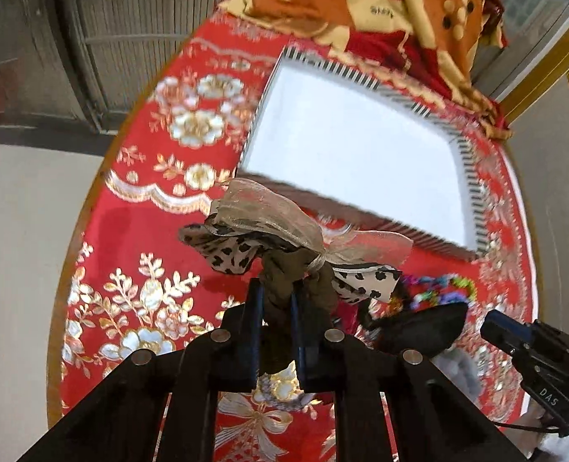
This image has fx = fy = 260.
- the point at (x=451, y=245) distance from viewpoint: 26 cm
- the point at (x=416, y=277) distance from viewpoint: 25 cm
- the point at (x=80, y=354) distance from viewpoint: 15 cm
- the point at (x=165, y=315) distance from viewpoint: 19 cm
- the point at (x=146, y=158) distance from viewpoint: 22 cm
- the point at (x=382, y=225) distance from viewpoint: 25 cm
